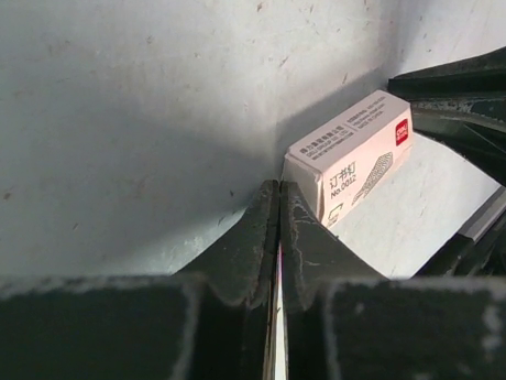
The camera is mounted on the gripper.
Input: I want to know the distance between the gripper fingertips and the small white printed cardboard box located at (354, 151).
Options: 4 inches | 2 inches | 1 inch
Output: 1 inch
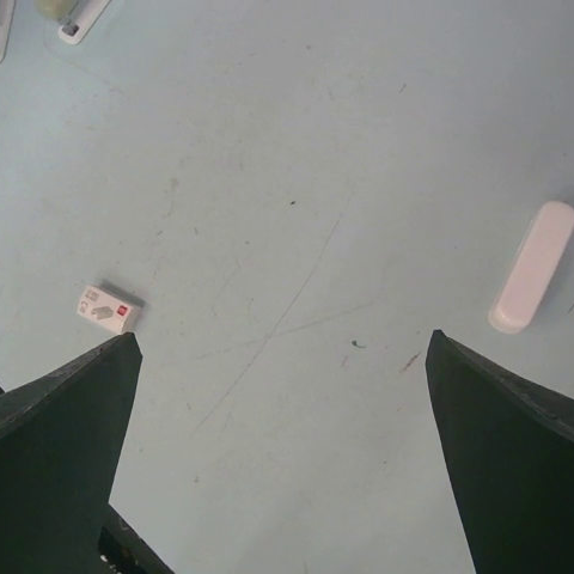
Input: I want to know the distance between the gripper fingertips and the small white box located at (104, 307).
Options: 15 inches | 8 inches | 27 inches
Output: 15 inches
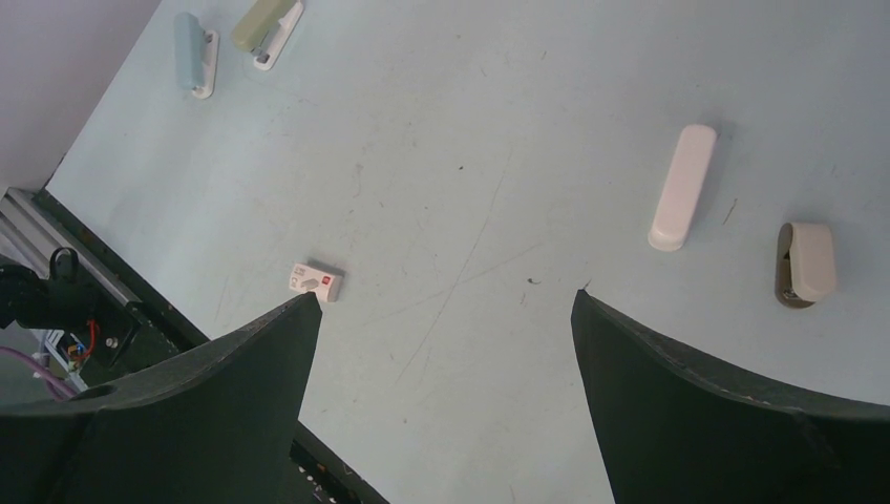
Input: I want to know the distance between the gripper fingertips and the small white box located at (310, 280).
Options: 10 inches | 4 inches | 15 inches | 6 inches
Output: 15 inches
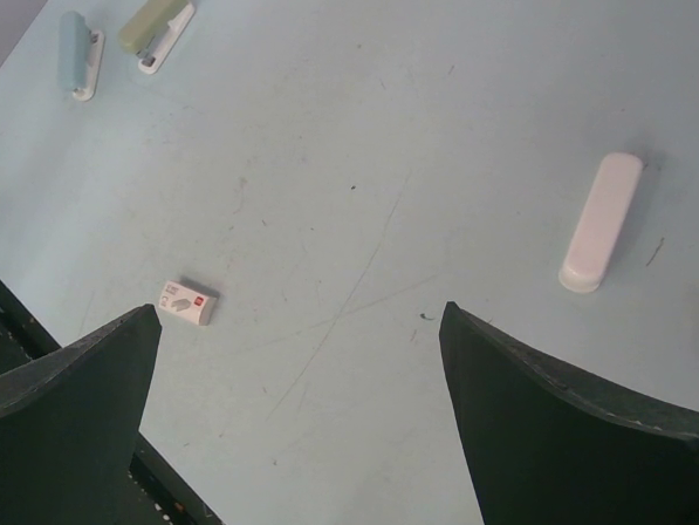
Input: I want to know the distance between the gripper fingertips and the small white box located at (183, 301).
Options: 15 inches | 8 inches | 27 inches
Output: 15 inches
